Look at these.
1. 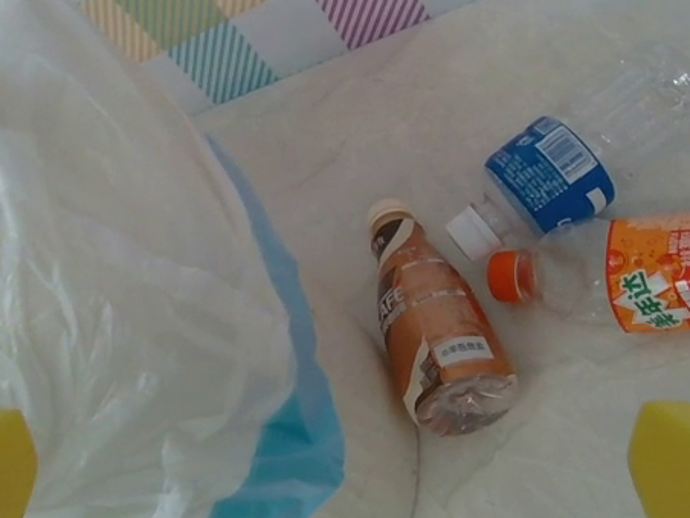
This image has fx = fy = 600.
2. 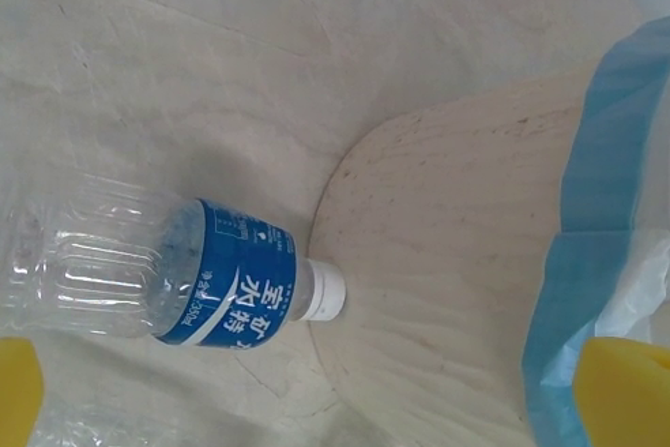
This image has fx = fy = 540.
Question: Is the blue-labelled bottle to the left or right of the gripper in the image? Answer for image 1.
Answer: right

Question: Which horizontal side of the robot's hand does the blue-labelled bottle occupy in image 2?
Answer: left

